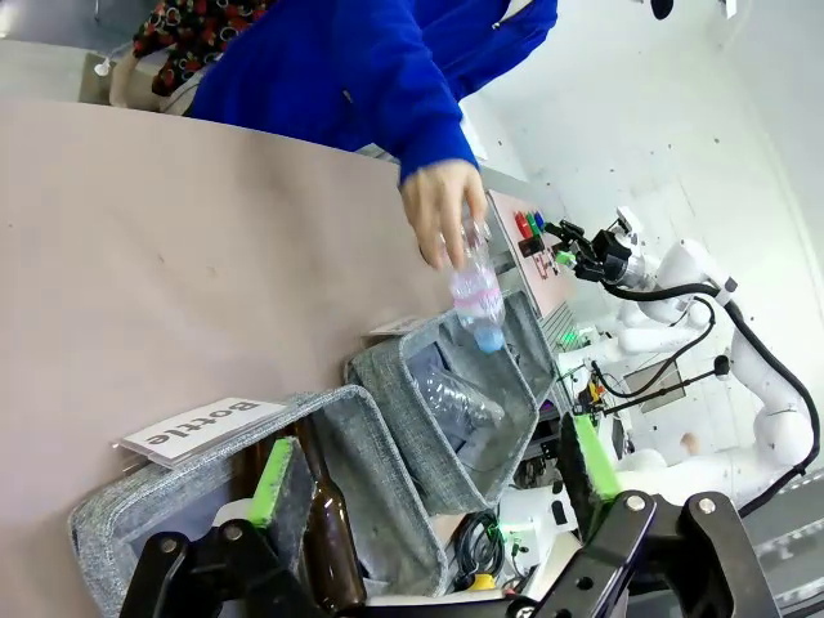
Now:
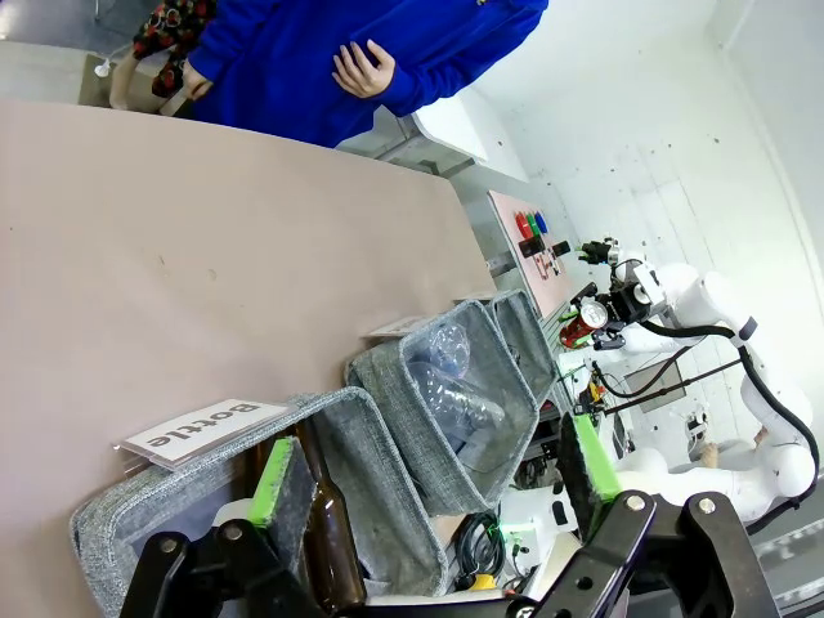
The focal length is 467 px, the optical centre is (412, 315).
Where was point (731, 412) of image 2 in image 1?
[731, 413]
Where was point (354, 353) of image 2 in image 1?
[354, 352]
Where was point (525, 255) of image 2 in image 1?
[525, 255]
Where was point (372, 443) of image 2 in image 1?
[372, 442]
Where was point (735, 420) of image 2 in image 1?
[735, 421]
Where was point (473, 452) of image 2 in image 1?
[472, 451]
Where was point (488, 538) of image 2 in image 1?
[487, 538]
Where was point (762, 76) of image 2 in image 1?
[762, 76]
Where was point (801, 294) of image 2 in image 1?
[800, 294]
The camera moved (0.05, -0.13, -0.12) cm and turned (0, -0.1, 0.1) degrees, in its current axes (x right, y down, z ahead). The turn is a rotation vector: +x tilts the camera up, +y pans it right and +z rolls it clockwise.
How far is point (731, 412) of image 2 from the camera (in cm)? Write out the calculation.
Match in image 1: (731, 413)
Lens distortion: too large to triangulate
Depth by eye: about 263.4 cm
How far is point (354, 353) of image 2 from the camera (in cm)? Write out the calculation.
Match in image 1: (354, 352)
Lens distortion: small
Without the rotation = (354, 352) rotated by (0, 0.1, -0.1) degrees = (355, 352)
Parallax in x = 355 - 354 = 1 px, too small to triangulate
Depth by eye: about 56.9 cm
